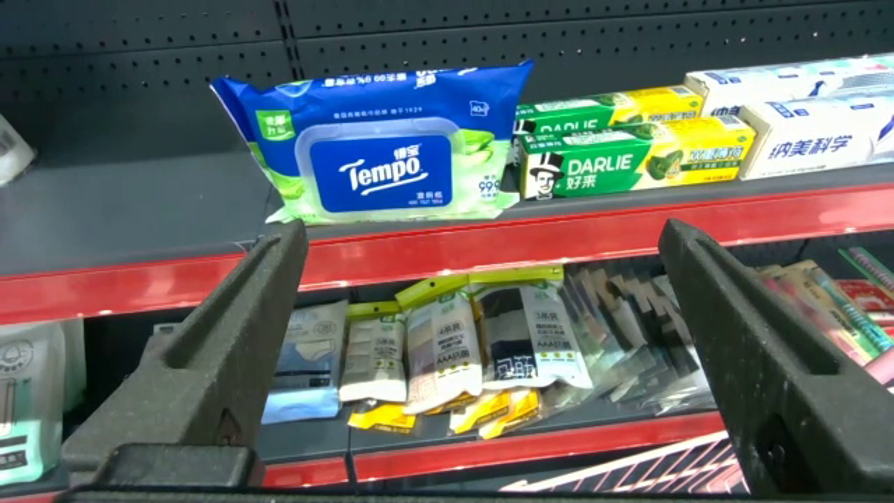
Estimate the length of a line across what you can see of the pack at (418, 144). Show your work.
Real size ≈ 18.9 cm
Edges: (253, 153), (511, 139)
Size in the image = sqrt((511 - 253)^2 + (153 - 139)^2) = 258 px
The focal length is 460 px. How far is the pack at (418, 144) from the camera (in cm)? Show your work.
Depth = focal length * real size / size in the image = 460 * 18.9 / 258 = 33.7 cm
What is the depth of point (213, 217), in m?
0.395
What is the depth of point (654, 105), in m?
0.419
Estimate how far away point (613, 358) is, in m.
0.706
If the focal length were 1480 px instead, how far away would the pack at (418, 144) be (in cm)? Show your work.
Depth = focal length * real size / size in the image = 1480 * 18.9 / 258 = 108.4 cm
